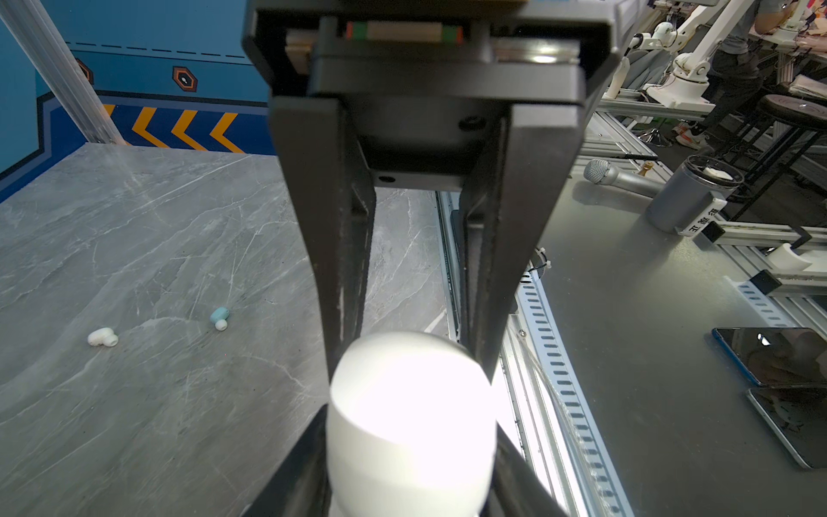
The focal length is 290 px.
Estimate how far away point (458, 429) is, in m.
0.063
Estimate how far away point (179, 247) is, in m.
0.429
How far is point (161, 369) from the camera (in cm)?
31.8
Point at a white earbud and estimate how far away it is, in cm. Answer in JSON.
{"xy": [103, 337], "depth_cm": 32.4}
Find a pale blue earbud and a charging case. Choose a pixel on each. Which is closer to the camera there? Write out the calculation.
Pale blue earbud: at (219, 317), depth: about 34.9 cm
Charging case: at (412, 425), depth: about 6.3 cm
Comparison: 6.3 < 34.9
Closer to the camera: charging case
